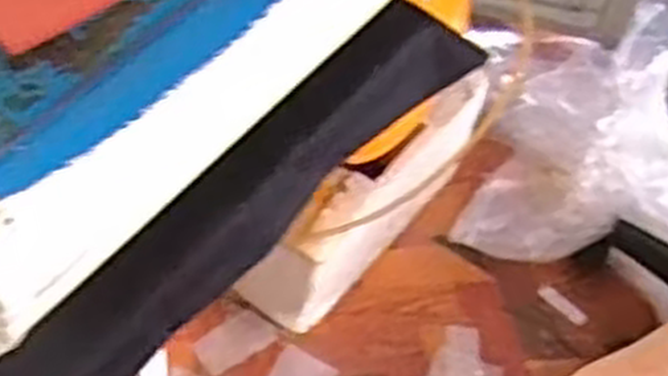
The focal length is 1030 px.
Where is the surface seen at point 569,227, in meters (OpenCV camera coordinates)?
(0.358, 0.058, 1.636)

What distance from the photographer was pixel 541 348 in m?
1.622

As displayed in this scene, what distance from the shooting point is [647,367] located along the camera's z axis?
296 mm

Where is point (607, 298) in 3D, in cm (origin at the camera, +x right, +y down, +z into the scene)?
(41.1, 16.6, 162.6)

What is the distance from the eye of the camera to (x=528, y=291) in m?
1.649

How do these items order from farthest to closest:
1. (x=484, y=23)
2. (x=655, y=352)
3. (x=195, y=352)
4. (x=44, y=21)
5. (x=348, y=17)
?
1. (x=484, y=23)
2. (x=195, y=352)
3. (x=348, y=17)
4. (x=44, y=21)
5. (x=655, y=352)

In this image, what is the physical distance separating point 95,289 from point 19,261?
0.111 meters

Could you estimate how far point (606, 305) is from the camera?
63.78 inches

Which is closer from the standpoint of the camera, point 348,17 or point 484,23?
point 348,17

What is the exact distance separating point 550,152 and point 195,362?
675mm

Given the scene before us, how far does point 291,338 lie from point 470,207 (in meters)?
0.403

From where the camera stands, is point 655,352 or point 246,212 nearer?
point 655,352

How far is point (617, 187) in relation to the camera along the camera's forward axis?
1.589m

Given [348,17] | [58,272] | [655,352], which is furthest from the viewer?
[348,17]

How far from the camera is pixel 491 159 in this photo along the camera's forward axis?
1748 mm

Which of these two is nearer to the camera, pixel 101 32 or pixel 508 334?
pixel 101 32

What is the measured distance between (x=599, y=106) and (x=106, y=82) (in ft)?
4.330

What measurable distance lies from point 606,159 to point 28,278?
1265 mm

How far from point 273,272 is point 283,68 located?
1.018m

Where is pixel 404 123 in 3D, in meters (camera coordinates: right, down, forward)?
(0.100, -0.093, 1.506)

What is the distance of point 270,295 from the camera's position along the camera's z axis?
1557 mm

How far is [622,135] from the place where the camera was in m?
1.571

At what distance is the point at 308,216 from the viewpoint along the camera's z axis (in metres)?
1.388
